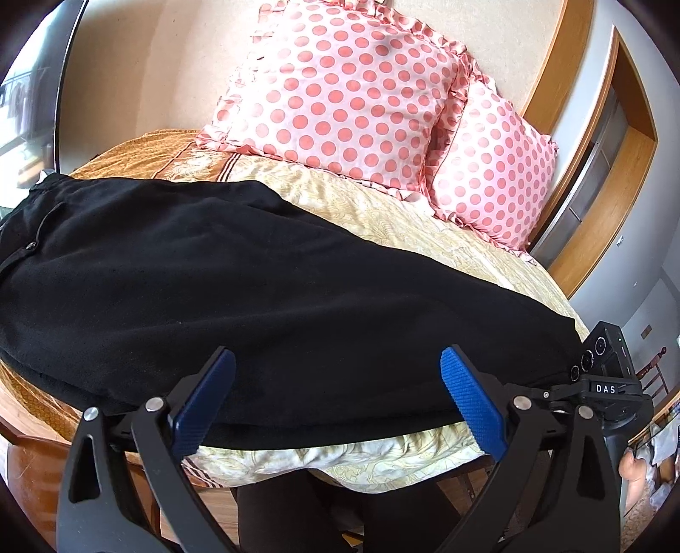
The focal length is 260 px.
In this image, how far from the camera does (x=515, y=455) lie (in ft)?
0.139

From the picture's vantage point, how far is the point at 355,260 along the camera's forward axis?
0.261 m

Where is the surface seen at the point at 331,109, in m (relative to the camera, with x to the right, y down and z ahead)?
(-0.016, -0.321, 0.425)

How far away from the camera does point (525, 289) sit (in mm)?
448

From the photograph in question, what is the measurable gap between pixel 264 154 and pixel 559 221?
5.830 ft

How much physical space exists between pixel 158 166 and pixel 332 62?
1.212ft

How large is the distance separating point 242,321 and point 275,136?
407 mm

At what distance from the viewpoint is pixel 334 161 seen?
18.77 inches

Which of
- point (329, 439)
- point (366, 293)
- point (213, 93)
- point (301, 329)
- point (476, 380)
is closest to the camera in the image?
point (476, 380)

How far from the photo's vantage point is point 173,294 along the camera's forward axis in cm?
15.0

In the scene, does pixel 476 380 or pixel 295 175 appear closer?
pixel 476 380

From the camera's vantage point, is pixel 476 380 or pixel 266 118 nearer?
pixel 476 380

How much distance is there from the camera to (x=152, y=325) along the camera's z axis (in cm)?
12.8

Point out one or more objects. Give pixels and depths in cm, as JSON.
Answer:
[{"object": "black pants", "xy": [264, 297], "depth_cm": 18.6}]

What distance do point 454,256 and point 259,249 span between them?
1.108 feet

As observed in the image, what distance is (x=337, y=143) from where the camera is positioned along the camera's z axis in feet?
1.503

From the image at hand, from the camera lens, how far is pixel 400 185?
0.528m

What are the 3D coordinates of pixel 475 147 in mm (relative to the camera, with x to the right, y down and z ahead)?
(328, -314, 511)
